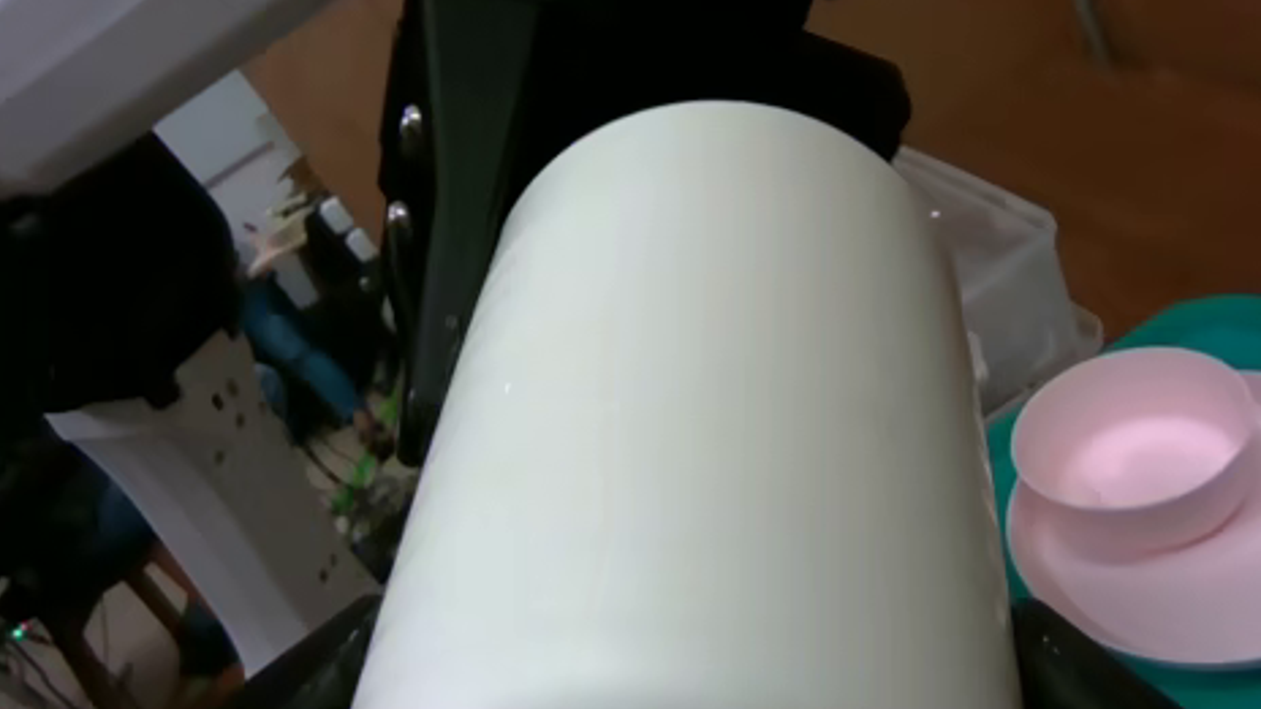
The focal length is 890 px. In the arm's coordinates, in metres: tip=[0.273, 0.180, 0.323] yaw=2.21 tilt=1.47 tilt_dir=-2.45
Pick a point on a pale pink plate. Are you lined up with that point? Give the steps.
Pale pink plate: at (1259, 593)
Where the gripper would land if lowered straight down: (691, 645)
Error right in the image: about 0.125 m
Error up in the image: about 0.217 m
Image right, in the arm's axes = (cos(yaw), sin(yaw)) = (cos(2.21), sin(2.21)) = (-0.597, 0.803)
Image up, in the arm's axes = (-sin(yaw), cos(yaw)) = (-0.803, -0.597)
Move = error right * image right + error up * image up = 0.125 * (-0.597, 0.803) + 0.217 * (-0.803, -0.597) = (-0.249, -0.029) m
New position = tip + move = (0.273, 0.180) + (-0.249, -0.029) = (0.024, 0.151) m
Length of the move = sqrt((-0.249)^2 + (-0.029)^2) = 0.251 m
Lined up (within 0.02 m)? 0.251 >= 0.02, so no
